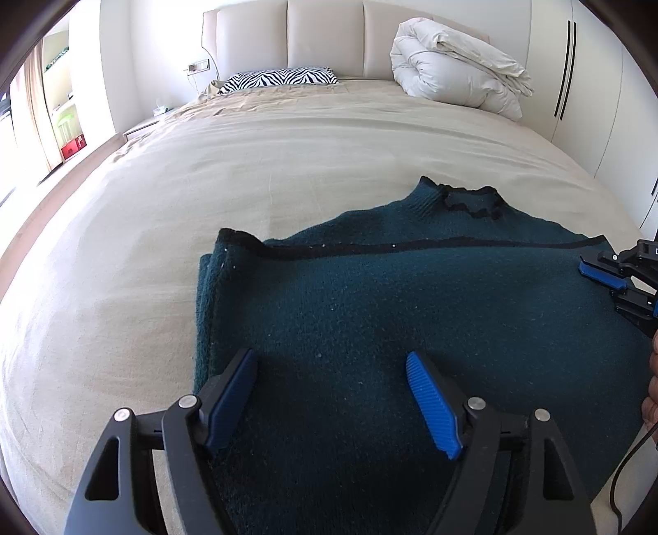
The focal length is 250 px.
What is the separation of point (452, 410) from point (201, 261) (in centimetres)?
17.4

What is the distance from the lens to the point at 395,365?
11.2 cm

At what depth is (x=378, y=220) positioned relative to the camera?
7.75 inches

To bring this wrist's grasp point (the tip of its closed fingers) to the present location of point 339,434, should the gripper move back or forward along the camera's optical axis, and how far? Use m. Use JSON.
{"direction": "back", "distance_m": 0.037}

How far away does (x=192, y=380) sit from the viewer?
0.116 meters

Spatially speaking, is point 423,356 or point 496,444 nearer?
point 496,444

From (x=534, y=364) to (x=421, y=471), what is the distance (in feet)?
0.300

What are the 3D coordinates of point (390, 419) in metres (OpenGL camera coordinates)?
(0.027, -0.059, -0.096)

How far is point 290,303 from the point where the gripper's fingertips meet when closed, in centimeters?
3.2

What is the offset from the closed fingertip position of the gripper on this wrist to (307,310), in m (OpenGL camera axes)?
(-0.011, 0.021, -0.002)

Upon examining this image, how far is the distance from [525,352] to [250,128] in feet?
1.743

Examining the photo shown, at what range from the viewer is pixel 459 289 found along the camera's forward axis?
13.9cm

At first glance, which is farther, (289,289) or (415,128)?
(415,128)

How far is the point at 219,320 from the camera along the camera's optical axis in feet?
0.405

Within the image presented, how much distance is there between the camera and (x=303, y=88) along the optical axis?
33.74 inches

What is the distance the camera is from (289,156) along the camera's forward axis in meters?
0.300

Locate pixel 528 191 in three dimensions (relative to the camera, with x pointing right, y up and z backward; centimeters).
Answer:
(33.2, 15.5, -30.0)

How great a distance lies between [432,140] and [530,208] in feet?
0.737

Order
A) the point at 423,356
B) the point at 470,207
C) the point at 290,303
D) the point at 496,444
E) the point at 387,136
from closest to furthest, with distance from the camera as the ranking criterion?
1. the point at 496,444
2. the point at 423,356
3. the point at 290,303
4. the point at 470,207
5. the point at 387,136

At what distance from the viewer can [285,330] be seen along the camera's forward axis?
0.409 feet

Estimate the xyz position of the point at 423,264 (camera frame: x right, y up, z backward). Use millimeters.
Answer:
(60, 13, -153)

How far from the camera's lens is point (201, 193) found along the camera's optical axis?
0.791 feet

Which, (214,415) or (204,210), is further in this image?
(204,210)

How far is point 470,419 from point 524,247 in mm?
191

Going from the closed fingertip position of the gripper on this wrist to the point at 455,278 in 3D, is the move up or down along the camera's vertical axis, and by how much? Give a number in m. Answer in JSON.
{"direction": "up", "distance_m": 0.039}

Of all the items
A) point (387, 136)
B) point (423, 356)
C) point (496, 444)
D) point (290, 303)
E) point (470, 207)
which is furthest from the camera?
point (387, 136)

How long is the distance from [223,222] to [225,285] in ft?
0.316
